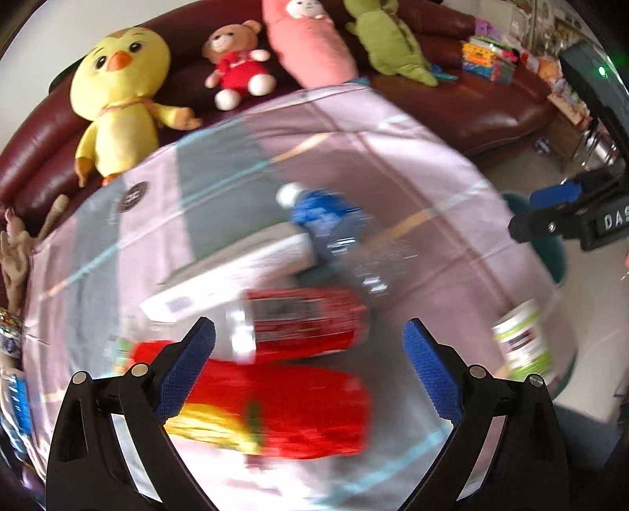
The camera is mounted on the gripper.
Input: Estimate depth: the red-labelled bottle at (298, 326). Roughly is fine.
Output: The red-labelled bottle at (298, 326) sits about 160 millimetres away.
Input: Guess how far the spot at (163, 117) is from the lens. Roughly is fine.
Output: Roughly 507 millimetres.
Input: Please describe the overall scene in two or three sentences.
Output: A cloth-covered table holds several household items, including a bottle with a blue label, a white box and red packaging, with a black gripper in the foreground. Behind it, a dark red sofa has several plush toys on it. Another piece of black robotic equipment is visible at the right.
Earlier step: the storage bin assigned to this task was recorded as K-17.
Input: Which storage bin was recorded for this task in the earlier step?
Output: The recorded storage bin was K-17.
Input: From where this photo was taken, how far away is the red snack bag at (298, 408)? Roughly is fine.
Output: 144 millimetres or so.
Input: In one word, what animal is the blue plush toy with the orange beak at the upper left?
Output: Chick (yellow)
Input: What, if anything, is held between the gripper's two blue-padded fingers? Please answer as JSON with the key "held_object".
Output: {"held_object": null}
